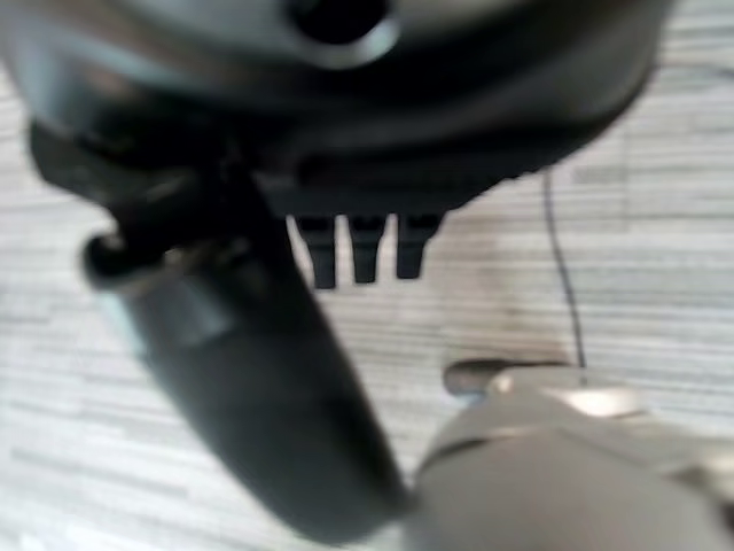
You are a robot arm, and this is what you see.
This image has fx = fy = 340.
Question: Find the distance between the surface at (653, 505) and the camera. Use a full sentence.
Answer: The estimated depth of the surface at (653, 505) from the camera is 4.6 inches.

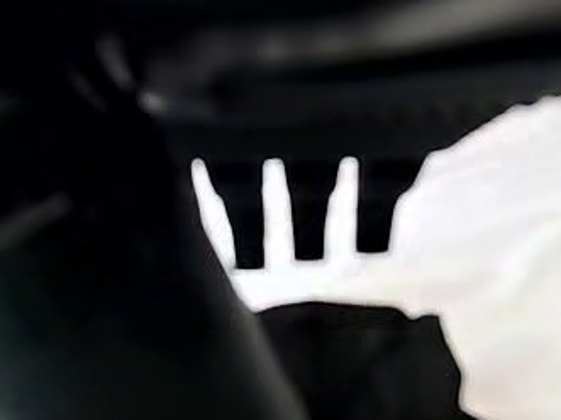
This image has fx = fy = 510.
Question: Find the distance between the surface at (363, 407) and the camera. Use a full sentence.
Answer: The estimated depth of the surface at (363, 407) from the camera is 6.9 inches.

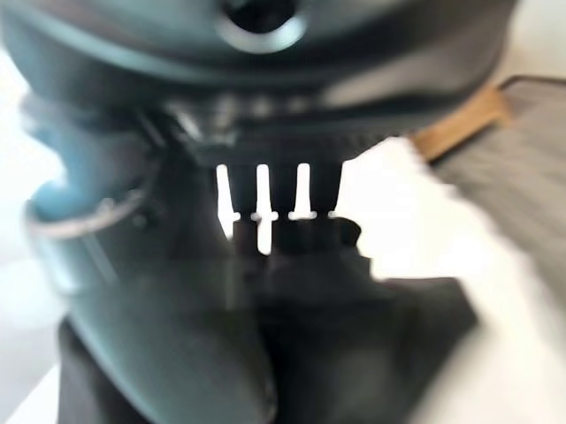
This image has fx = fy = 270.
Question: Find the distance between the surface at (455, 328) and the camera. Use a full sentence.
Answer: The estimated depth of the surface at (455, 328) from the camera is 3.1 inches.

